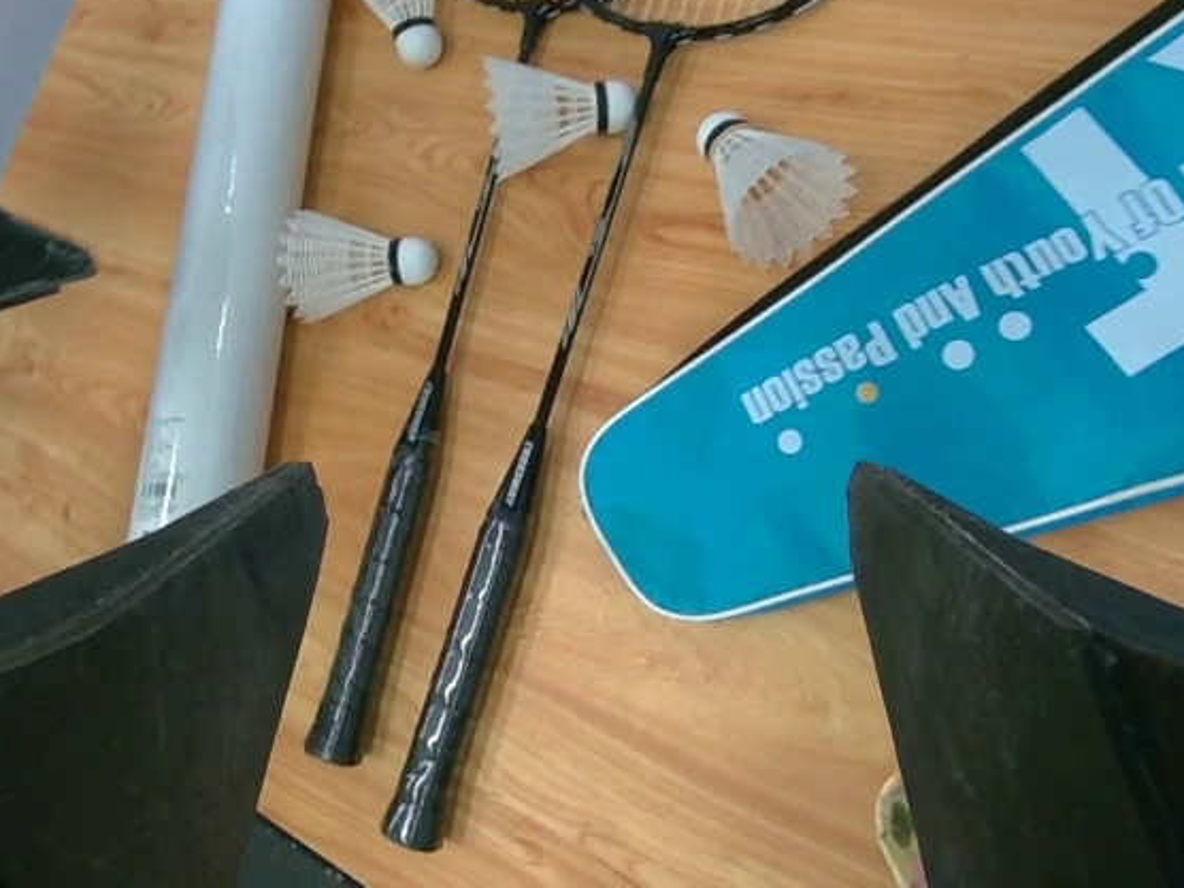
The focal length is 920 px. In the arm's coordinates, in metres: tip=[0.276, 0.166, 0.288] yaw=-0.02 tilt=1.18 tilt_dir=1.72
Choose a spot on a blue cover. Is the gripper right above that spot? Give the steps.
Blue cover: at (1161, 307)
Spot straight below the gripper: (830, 570)
Error right in the image ~ 0.136 m
Error up in the image ~ 0.094 m
Image right, in the arm's axes = (cos(yaw), sin(yaw)) = (cos(-0.02), sin(-0.02)) = (1.000, -0.020)
Image up, in the arm's axes = (-sin(yaw), cos(yaw)) = (0.020, 1.000)
Move = error right * image right + error up * image up = 0.136 * (1.000, -0.020) + 0.094 * (0.020, 1.000) = (0.138, 0.091) m
New position = tip + move = (0.276, 0.166) + (0.138, 0.091) = (0.414, 0.257) m
Length of the move = sqrt(0.138**2 + 0.091**2) = 0.165 m
Lined up (within 0.02 m)? 0.165 >= 0.02, so no
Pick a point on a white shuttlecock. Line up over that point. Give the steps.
White shuttlecock: at (552, 109)
Spot straight below the gripper: (830, 570)
Error right in the image ~ -0.114 m
Error up in the image ~ 0.229 m
Image right, in the arm's axes = (cos(yaw), sin(yaw)) = (cos(-0.02), sin(-0.02)) = (1.000, -0.020)
Image up, in the arm's axes = (-sin(yaw), cos(yaw)) = (0.020, 1.000)
Move = error right * image right + error up * image up = -0.114 * (1.000, -0.020) + 0.229 * (0.020, 1.000) = (-0.109, 0.231) m
New position = tip + move = (0.276, 0.166) + (-0.109, 0.231) = (0.167, 0.397) m
Length of the move = sqrt((-0.109)**2 + 0.231**2) = 0.255 m
Already lined up (within 0.02 m)? 0.255 >= 0.02, so no
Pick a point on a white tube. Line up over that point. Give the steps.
White tube: at (226, 301)
Spot straight below the gripper: (830, 570)
Error right in the image ~ -0.309 m
Error up in the image ~ 0.152 m
Image right, in the arm's axes = (cos(yaw), sin(yaw)) = (cos(-0.02), sin(-0.02)) = (1.000, -0.020)
Image up, in the arm's axes = (-sin(yaw), cos(yaw)) = (0.020, 1.000)
Move = error right * image right + error up * image up = -0.309 * (1.000, -0.020) + 0.152 * (0.020, 1.000) = (-0.306, 0.158) m
New position = tip + move = (0.276, 0.166) + (-0.306, 0.158) = (-0.030, 0.324) m
Length of the move = sqrt((-0.306)**2 + 0.158**2) = 0.344 m
Already lined up (within 0.02 m)? 0.344 >= 0.02, so no
